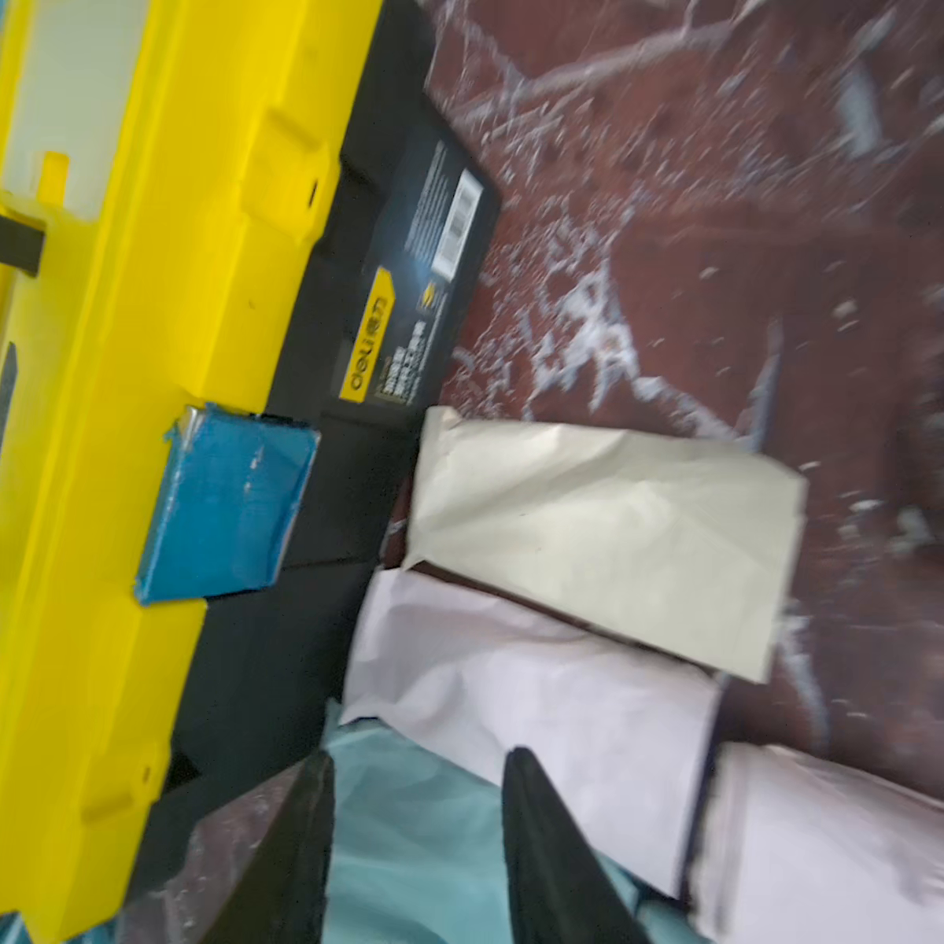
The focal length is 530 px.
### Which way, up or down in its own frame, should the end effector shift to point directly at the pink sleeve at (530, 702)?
down

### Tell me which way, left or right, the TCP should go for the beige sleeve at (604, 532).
right

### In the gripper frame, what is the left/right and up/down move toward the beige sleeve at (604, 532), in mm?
79mm right, then 34mm down

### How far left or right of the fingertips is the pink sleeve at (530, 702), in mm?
49mm right

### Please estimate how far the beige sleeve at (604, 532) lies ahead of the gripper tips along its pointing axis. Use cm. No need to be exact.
12cm

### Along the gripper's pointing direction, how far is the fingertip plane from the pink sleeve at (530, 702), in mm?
100mm

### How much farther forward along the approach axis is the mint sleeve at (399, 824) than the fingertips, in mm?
97mm

